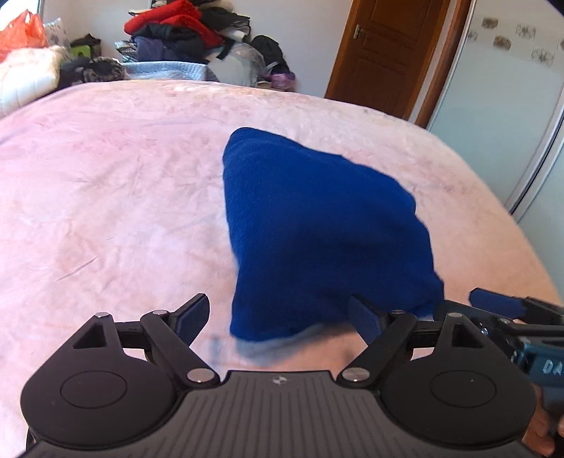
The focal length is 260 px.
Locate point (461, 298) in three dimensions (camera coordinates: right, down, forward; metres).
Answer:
(0.207, 0.073, 0.241)

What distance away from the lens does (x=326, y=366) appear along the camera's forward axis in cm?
17.0

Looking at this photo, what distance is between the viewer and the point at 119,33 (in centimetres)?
161.3

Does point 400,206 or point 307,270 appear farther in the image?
point 400,206

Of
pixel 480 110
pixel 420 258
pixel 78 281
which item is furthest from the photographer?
pixel 480 110

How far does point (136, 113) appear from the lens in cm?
40.7

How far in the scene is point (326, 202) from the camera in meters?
0.210

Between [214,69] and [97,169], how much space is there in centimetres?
167.4

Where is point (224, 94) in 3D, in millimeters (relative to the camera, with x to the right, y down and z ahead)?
(-125, -327, 555)

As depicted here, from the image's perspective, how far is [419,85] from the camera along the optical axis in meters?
1.986

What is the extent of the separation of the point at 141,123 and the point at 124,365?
43.3 cm

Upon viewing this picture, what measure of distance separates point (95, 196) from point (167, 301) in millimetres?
160

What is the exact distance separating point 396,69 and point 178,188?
8.130 feet

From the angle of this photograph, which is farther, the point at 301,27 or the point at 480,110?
the point at 301,27

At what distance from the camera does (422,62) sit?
1810 millimetres

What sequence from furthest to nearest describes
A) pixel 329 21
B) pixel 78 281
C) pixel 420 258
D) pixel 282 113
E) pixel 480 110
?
1. pixel 329 21
2. pixel 480 110
3. pixel 282 113
4. pixel 420 258
5. pixel 78 281

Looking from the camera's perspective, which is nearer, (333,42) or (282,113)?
(282,113)

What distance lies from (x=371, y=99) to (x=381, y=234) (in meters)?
2.439

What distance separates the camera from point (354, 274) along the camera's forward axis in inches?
7.57

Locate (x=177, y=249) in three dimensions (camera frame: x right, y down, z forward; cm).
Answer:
(-8.8, 1.4, 22.0)

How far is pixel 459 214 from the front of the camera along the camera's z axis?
37.4 centimetres

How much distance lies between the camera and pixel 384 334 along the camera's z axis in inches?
3.11

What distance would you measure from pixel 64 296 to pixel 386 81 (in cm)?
262.1
